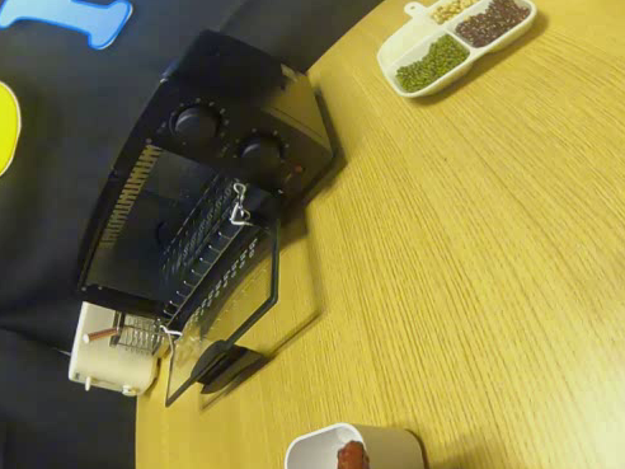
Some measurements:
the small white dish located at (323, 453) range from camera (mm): 193
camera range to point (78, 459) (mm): 1015
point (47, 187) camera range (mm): 779
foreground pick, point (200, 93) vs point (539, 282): point (539, 282)
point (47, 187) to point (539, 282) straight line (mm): 939
